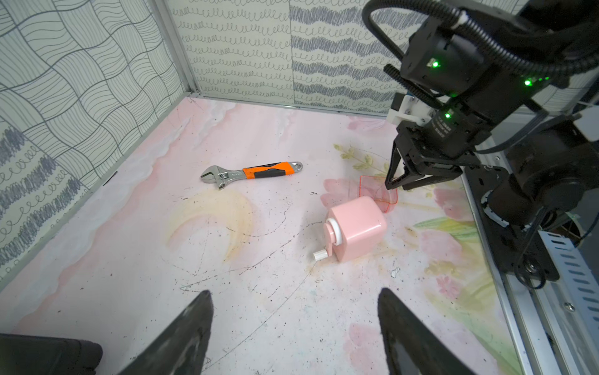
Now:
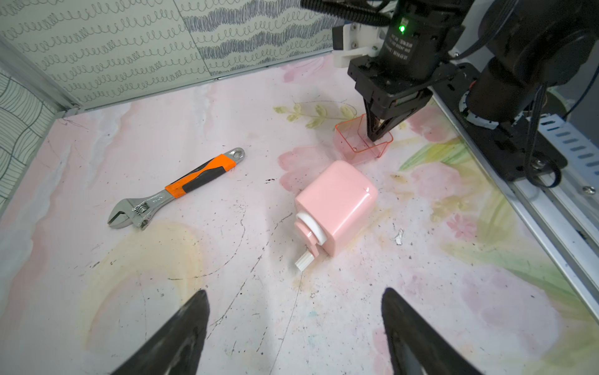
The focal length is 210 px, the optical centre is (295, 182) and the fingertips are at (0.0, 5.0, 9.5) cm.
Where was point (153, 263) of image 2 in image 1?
[220, 213]
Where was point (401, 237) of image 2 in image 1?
[396, 272]
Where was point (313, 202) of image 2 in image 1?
[340, 213]
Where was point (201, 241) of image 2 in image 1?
[254, 213]
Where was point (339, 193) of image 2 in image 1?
[360, 216]
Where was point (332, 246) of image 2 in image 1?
[343, 251]
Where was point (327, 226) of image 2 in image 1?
[345, 232]
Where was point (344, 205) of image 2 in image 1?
[361, 225]
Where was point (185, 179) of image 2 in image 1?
[257, 169]
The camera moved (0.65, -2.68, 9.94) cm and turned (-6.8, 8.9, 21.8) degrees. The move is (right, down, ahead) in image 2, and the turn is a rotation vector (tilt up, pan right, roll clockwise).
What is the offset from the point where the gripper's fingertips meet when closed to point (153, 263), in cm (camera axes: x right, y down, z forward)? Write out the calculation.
In image 1: (220, 213)
Lens distortion: small
With the camera's turn undone = (220, 213) rotated by (6.8, -8.9, -21.8) degrees = (197, 223)
Disparity in x = 197 - 153 = 44 px
Pixels from centre = 197 - 295 = -98 px
Depth = (focal length * move right - pixels from centre * move ahead) / disparity = (210 * 0.65 - (-98) * 9.94) / 44 = (136.5 - (-974.12)) / 44 = 1110.62 / 44 = 25.2 cm
Right of the camera ≈ -17.0 cm
Down from the camera ≈ 9.1 cm
Offset = (right, down, depth) - fingertips = (-17.0, 9.1, 25.2) - (0.0, 5.0, 9.5) = (-17.0, 4.1, 15.7) cm
If I closed now, would that point be between the fingertips? no
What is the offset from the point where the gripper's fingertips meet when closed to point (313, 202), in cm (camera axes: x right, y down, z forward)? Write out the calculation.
In image 1: (340, 213)
Lens distortion: small
With the camera's turn undone = (340, 213) rotated by (6.8, -8.9, -21.8) degrees = (311, 176)
Disparity in y = 176 - 202 = -26 px
Pixels from centre = 176 - 182 = -6 px
Depth = (focal length * move down - pixels from centre * move ahead) / disparity = (210 * (-2.68) - (-6) * 9.94) / (-26) = (-562.8 - (-59.64)) / (-26) = -503.16 / (-26) = 19.4 cm
Right of the camera = (x - centre x) * depth / focal length = (313 - 295) * 19.4 / 210 = 1.7 cm
Down from the camera = (y - centre y) * depth / focal length = (202 - 182) * 19.4 / 210 = 1.8 cm
Offset = (right, down, depth) - fingertips = (1.7, 1.8, 19.4) - (0.0, 5.0, 9.5) = (1.7, -3.2, 9.9) cm
If I closed now, would that point be between the fingertips? no
